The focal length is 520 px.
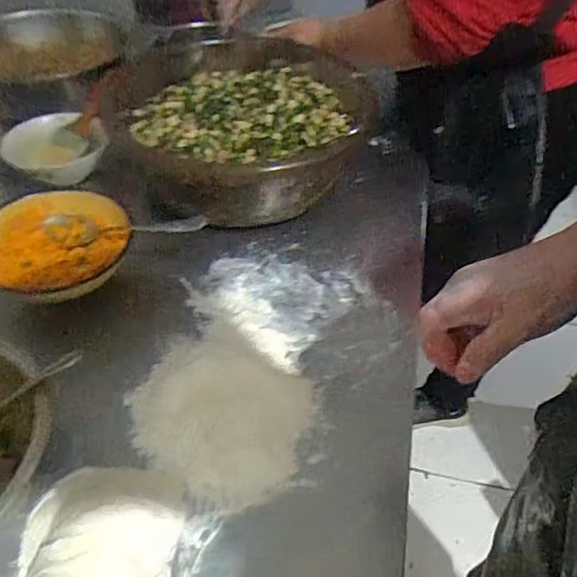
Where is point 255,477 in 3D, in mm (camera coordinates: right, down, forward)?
(-30, 169, 463)

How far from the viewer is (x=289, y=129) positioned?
0.671m

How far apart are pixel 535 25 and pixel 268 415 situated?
0.621 meters

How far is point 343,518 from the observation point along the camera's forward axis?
45.1 centimetres

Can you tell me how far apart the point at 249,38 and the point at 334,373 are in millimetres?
518

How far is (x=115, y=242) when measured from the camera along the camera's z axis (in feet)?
1.942

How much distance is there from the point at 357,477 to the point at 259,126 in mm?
436

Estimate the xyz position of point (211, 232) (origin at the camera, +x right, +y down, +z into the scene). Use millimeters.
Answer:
(-99, -73, 669)

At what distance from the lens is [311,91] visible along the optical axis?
755 mm

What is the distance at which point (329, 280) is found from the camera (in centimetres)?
63.6

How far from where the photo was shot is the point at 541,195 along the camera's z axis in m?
0.891

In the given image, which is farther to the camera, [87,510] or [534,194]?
[534,194]

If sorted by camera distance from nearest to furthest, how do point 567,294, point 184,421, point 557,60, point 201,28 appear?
point 567,294 < point 184,421 < point 557,60 < point 201,28

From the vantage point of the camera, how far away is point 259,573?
420 mm

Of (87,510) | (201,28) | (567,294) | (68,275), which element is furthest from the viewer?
(201,28)

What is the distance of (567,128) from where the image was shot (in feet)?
2.643

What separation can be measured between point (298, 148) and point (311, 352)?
26.5 cm

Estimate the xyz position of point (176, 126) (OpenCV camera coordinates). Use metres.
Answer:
(-0.144, -0.210, 0.671)

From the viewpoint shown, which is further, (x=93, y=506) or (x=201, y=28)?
(x=201, y=28)

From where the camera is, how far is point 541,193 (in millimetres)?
883

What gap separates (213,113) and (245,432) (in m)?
0.404

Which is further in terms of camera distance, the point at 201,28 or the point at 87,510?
the point at 201,28

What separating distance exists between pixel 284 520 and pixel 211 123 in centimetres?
47.1
